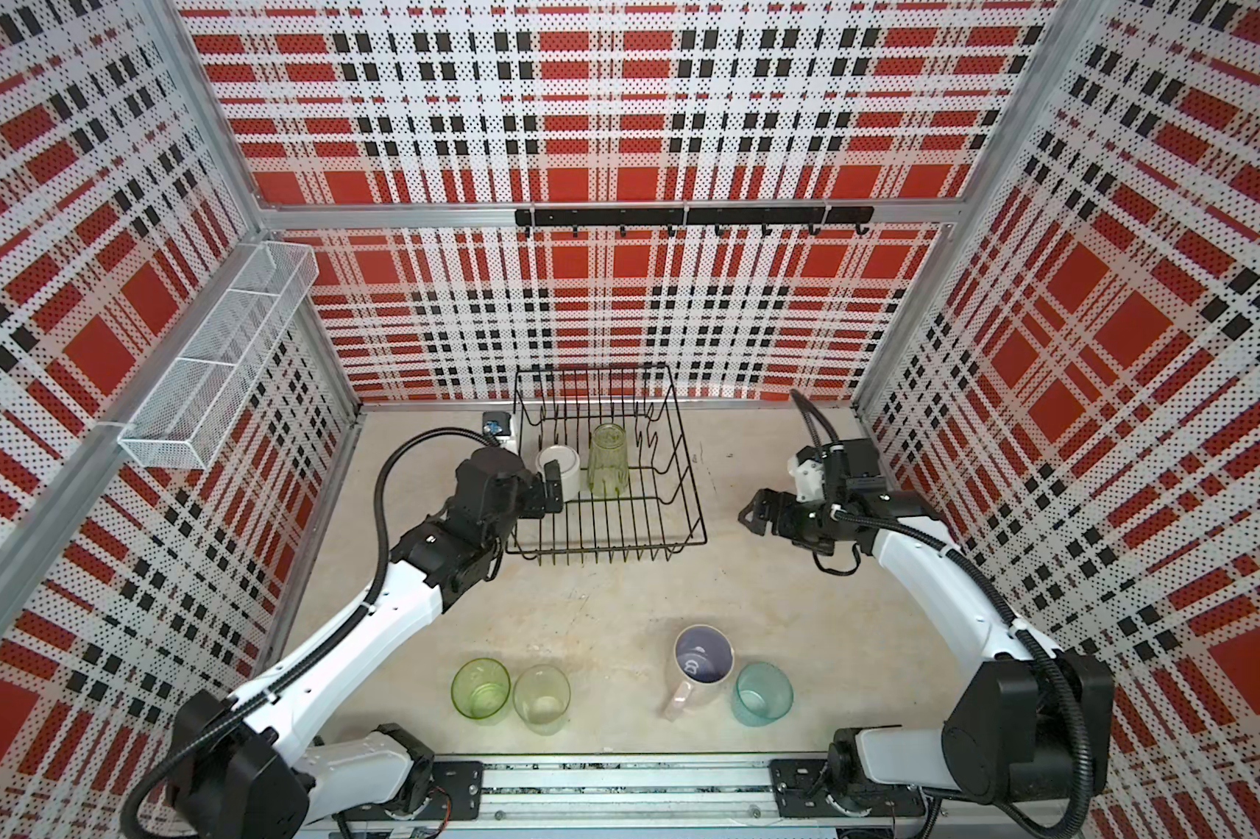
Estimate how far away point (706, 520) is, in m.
0.90
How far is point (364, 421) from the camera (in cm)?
122.0
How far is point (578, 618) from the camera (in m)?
0.92
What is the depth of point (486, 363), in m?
1.21
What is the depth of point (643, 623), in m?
0.91
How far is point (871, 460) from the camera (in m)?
0.66
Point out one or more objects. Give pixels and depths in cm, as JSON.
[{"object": "green glass cup", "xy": [481, 688], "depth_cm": 83.1}, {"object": "pale green glass cup", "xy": [542, 685], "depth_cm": 73.9}]
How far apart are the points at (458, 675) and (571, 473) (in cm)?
38.2
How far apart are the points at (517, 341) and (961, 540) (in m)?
0.93
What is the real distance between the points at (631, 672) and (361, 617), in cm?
51.0
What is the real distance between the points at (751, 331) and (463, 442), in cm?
75.1
